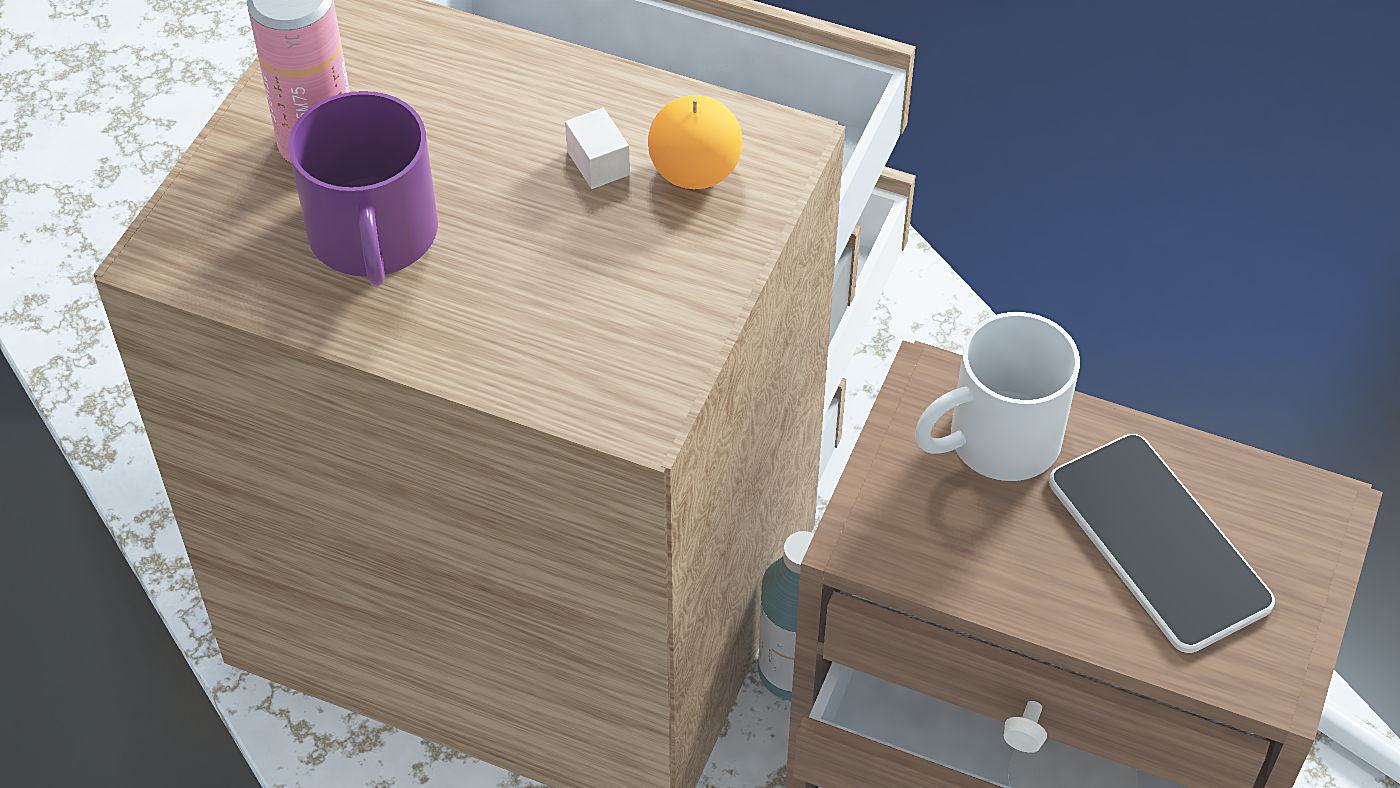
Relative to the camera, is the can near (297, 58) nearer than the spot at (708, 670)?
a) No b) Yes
b
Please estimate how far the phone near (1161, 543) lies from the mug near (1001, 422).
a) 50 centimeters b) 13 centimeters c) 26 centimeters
b
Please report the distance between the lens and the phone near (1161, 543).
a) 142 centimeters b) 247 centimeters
a
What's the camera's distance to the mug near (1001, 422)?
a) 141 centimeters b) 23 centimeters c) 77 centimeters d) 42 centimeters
a
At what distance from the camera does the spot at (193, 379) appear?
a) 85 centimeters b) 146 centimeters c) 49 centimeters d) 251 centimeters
b
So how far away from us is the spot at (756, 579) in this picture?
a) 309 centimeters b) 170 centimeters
b
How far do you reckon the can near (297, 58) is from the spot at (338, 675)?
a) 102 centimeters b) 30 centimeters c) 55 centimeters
c
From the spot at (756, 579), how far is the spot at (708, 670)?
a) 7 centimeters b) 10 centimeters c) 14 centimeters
b
